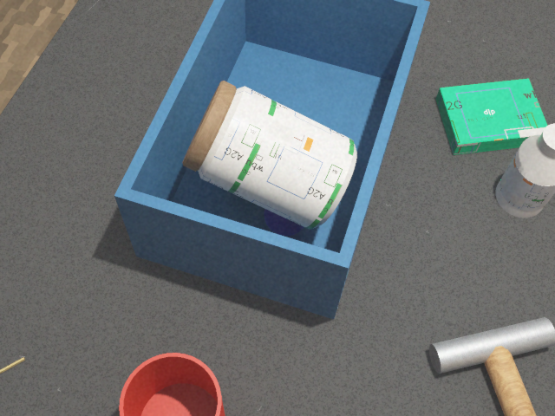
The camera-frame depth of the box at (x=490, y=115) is 0.749 m.
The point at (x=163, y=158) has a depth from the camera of 0.644 m.
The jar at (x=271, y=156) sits 0.570 m from the camera.
